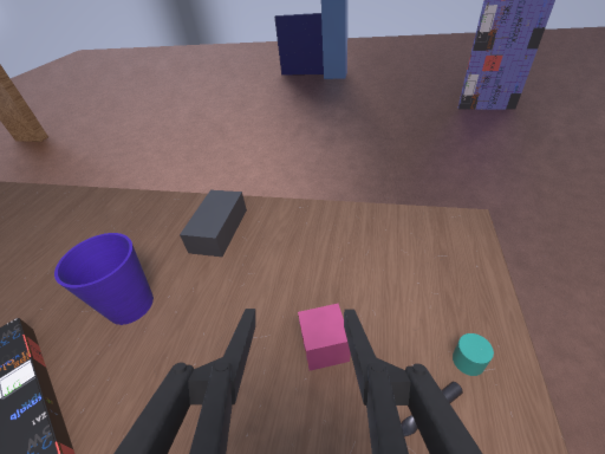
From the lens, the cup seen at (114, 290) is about 0.316 m away.
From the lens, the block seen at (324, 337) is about 0.286 m away.
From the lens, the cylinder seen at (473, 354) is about 0.278 m away.
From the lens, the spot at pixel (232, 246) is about 0.437 m away.
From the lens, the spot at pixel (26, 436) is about 0.260 m away.
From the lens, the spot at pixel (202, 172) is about 2.014 m away.
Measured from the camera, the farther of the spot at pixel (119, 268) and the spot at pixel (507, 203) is the spot at pixel (507, 203).
